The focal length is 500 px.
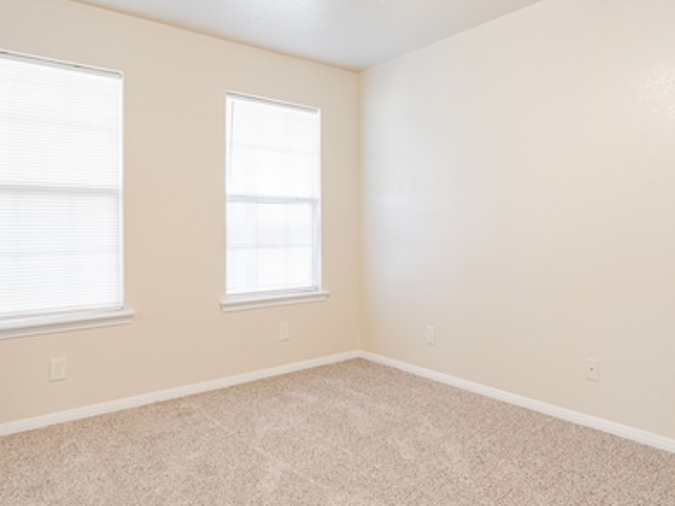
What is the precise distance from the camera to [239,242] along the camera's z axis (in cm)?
379

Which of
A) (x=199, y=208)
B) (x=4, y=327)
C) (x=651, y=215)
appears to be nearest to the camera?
(x=651, y=215)

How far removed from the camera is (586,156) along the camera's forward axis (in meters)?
2.66

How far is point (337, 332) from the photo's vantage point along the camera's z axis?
427cm

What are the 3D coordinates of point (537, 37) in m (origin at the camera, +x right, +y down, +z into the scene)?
(1.21, -1.30, 2.85)

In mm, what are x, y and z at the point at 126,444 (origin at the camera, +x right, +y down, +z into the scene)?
(-1068, 980, 2785)

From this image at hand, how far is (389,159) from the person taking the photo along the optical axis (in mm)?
3990

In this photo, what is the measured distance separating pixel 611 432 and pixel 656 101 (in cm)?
175

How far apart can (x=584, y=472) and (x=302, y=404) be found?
1.69 metres

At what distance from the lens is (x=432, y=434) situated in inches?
107

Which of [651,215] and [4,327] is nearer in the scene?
[651,215]

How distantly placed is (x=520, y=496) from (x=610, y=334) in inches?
41.7

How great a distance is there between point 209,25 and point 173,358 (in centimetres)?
220

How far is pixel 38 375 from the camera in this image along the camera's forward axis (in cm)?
306

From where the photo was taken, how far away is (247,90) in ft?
12.2

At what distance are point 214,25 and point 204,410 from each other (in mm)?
2448

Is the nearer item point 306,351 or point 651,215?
point 651,215

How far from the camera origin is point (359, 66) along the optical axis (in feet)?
13.5

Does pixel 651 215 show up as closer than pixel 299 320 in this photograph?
Yes

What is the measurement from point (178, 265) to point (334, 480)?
184cm

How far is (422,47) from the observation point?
3.61 m

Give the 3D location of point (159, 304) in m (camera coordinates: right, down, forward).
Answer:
(-1.14, 0.33, 3.44)

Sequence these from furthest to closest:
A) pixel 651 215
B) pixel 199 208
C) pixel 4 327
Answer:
pixel 199 208, pixel 4 327, pixel 651 215
